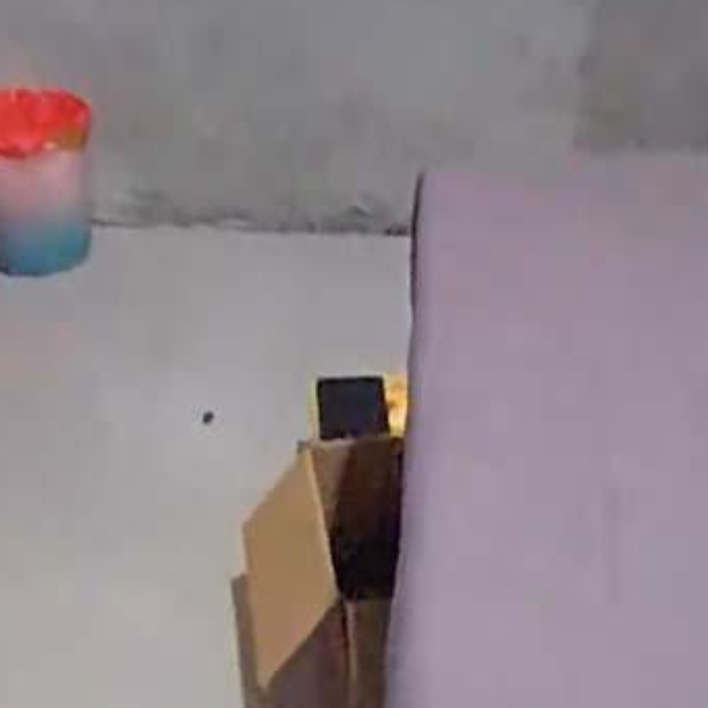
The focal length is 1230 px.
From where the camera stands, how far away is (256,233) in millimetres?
1945

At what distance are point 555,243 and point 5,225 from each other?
1103 millimetres

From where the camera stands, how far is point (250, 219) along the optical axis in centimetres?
197.0

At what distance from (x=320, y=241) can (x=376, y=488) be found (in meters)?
0.77

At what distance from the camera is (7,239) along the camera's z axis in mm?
1872

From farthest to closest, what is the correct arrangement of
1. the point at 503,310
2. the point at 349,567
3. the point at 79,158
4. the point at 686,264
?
the point at 79,158 > the point at 349,567 > the point at 503,310 > the point at 686,264

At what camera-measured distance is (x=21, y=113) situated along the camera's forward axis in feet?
5.99

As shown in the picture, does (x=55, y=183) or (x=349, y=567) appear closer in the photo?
(x=349, y=567)

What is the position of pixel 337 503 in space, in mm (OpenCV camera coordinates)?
(-18, 159, 1305)

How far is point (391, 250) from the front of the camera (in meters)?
2.04

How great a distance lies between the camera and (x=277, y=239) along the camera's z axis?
1929 millimetres

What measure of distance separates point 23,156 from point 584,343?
3.439 feet

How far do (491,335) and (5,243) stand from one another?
42.43 inches

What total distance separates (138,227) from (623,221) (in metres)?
1.26

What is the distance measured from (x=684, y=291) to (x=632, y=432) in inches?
6.98

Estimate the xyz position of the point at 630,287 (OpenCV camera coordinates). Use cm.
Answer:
(20.9, -5.0, 92.7)

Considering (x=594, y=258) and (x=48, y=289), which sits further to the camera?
(x=48, y=289)

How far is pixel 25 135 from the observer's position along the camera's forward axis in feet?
5.84

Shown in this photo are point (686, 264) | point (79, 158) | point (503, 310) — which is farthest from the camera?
point (79, 158)

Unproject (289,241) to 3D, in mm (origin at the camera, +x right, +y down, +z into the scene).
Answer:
(-99, -173, 1922)

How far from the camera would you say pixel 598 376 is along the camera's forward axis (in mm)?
997

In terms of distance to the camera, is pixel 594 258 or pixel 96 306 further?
pixel 96 306

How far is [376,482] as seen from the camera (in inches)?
49.92
